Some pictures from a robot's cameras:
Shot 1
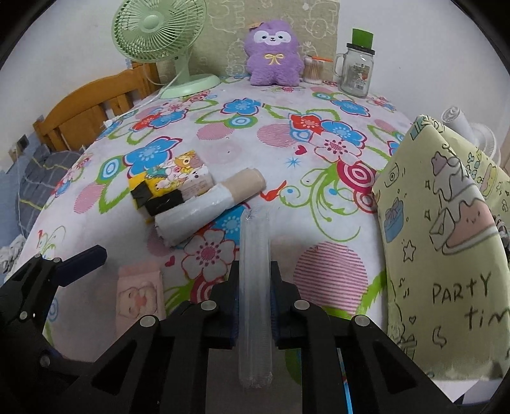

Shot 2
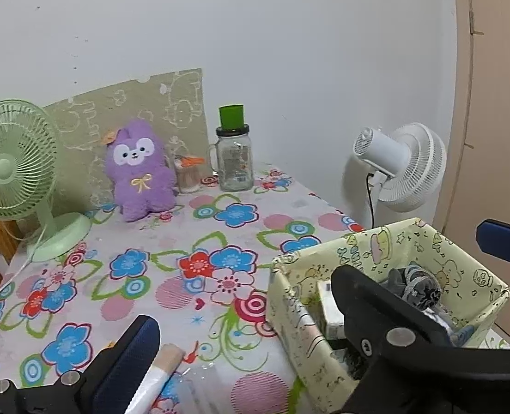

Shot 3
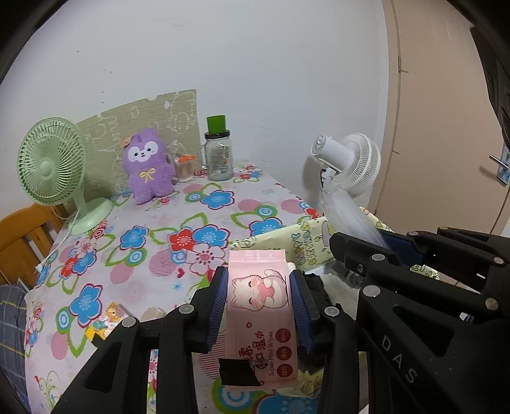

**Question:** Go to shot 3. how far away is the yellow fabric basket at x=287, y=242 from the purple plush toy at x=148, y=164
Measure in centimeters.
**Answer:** 43.7 cm.

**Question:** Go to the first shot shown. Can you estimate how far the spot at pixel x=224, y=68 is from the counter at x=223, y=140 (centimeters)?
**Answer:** 43.2 cm.

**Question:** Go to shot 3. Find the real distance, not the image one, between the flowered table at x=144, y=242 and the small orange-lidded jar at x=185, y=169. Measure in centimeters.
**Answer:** 28.2 cm.

